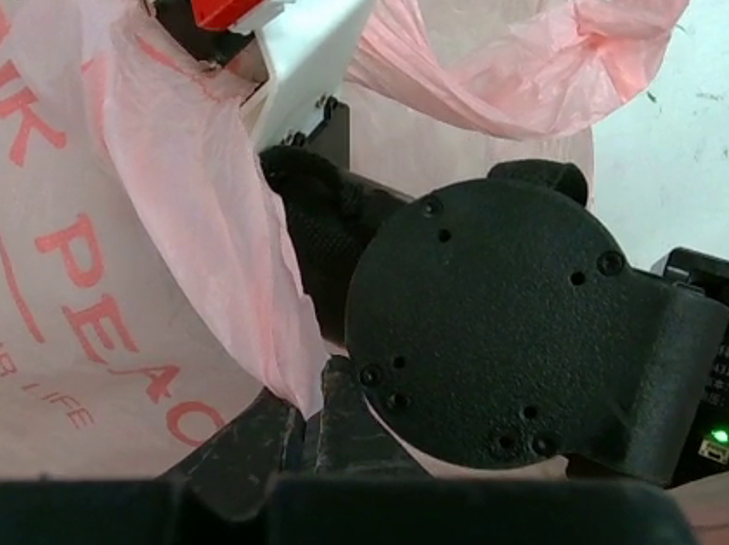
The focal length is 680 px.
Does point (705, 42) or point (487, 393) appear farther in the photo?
point (705, 42)

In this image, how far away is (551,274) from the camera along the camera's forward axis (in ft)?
0.426

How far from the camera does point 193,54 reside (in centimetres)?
16.6

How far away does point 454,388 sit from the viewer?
13.3cm

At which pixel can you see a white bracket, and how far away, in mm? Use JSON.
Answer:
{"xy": [307, 19], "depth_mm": 168}

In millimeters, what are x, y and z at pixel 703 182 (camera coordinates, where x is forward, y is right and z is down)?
(428, 211, -56)

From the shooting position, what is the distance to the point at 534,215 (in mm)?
132

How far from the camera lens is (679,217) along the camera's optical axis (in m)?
0.425

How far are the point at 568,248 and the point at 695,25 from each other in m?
0.361

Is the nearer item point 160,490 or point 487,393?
point 160,490

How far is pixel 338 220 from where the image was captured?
0.206 metres

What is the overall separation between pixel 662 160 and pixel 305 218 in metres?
0.294

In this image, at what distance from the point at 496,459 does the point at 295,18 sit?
0.112 m

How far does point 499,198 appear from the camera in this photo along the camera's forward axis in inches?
5.27

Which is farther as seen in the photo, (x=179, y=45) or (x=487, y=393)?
(x=179, y=45)

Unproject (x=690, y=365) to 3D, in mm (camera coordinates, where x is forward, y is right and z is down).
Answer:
(124, 59, 17)

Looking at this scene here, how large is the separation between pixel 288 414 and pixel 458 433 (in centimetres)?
4.0

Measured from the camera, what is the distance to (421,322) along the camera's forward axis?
13.6 cm

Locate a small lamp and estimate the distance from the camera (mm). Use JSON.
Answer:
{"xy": [717, 438], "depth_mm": 178}
